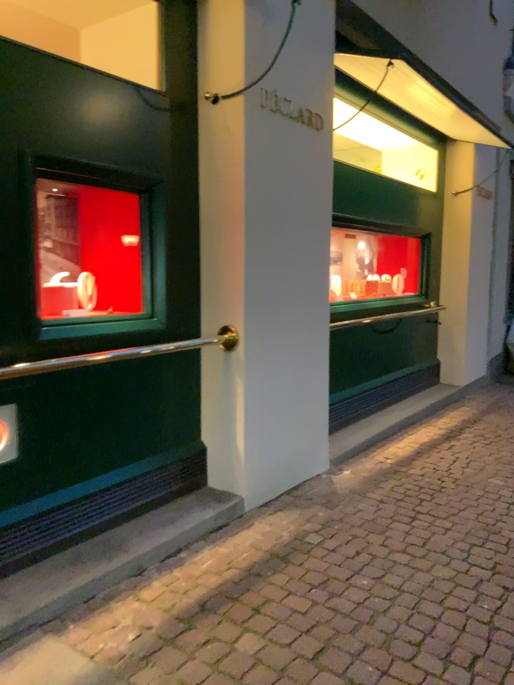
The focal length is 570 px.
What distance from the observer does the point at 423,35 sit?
4.80 metres

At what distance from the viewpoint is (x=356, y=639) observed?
2115mm

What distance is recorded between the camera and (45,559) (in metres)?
2.40

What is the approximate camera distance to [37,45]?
11.8 feet

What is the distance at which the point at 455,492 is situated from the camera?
361 centimetres

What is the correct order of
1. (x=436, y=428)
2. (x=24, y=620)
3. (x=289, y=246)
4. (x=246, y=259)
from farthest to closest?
1. (x=436, y=428)
2. (x=289, y=246)
3. (x=246, y=259)
4. (x=24, y=620)

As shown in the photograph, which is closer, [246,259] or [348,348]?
[246,259]

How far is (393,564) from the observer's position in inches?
105

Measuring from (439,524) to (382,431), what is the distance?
1672 mm

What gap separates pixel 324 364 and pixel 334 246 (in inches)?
52.6

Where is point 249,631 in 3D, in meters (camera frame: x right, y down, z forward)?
(-0.03, 1.11, 2.13)

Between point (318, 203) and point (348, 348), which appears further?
point (348, 348)

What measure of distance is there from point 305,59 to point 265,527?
270 cm

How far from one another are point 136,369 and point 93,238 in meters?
0.84

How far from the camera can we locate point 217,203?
10.2 feet

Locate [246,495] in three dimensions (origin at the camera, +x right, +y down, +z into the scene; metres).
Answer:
(-0.05, 0.91, 3.24)

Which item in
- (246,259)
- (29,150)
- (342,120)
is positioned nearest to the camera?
(29,150)

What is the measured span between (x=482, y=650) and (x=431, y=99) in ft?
12.7

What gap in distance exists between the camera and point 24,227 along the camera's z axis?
7.54 ft

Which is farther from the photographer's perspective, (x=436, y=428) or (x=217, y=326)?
(x=436, y=428)

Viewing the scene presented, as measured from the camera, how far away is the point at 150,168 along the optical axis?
2.85 meters

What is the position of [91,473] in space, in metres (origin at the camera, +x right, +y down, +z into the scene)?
(-0.78, 0.66, 2.70)

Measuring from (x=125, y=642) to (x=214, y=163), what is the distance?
2.31 metres
